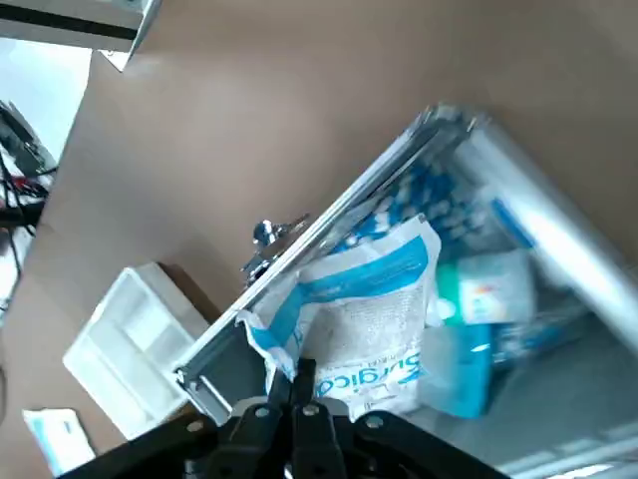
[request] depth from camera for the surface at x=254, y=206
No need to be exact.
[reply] 34 cm
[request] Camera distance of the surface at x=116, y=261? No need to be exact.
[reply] 45 cm
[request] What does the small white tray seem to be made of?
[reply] It seems to be made of plastic.
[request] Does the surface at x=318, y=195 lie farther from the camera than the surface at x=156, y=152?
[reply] No
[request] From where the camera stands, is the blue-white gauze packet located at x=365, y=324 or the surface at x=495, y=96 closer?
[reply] The blue-white gauze packet located at x=365, y=324
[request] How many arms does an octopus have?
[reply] An octopus has eight arms.
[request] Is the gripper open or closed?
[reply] The gripper looks closed or nearly closed, with its two black fingers close together.
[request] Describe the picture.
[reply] A black gripper reaches towards a shiny metal tray holding blue and white packets, with a white tray and a small packet beside it on a brown surface.
